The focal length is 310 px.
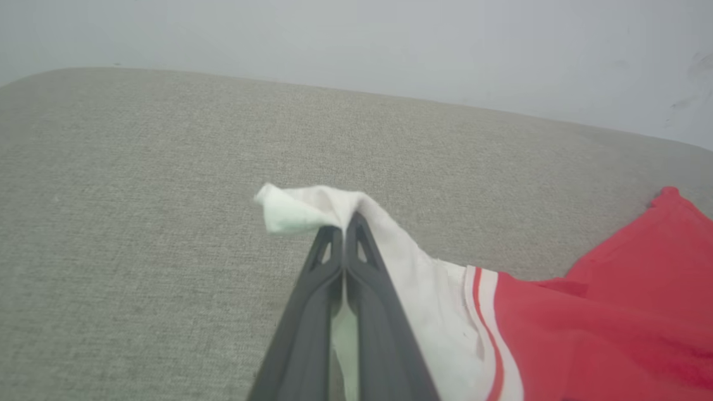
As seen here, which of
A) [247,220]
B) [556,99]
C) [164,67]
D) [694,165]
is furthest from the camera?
[556,99]

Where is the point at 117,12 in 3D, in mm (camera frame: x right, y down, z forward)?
(-383, -301, 475)

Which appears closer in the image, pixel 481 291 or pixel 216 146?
pixel 481 291

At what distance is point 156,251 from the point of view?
0.581 feet

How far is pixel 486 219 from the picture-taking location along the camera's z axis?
240 mm

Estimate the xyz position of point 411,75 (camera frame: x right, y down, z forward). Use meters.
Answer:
(0.100, -0.229, 0.566)

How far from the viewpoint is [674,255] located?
231 mm

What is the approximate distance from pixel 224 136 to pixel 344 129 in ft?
0.37

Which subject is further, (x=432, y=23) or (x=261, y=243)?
(x=432, y=23)

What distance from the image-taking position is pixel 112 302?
0.15m

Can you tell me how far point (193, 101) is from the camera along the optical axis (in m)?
0.32

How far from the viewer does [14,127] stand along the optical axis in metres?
0.25

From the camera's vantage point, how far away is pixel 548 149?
34.8 centimetres

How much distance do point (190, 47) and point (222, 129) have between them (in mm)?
343

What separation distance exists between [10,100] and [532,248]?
49.9 centimetres

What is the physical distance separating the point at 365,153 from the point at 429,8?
1.179 feet

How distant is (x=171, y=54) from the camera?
20.53 inches

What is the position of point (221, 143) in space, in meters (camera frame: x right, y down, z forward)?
(-0.116, -0.049, 0.264)

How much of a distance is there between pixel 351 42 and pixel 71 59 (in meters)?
0.49

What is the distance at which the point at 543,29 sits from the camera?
52.6 centimetres

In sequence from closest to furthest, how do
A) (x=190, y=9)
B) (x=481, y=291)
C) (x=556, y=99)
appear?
(x=481, y=291) < (x=190, y=9) < (x=556, y=99)

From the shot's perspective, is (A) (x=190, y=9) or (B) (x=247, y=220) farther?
(A) (x=190, y=9)
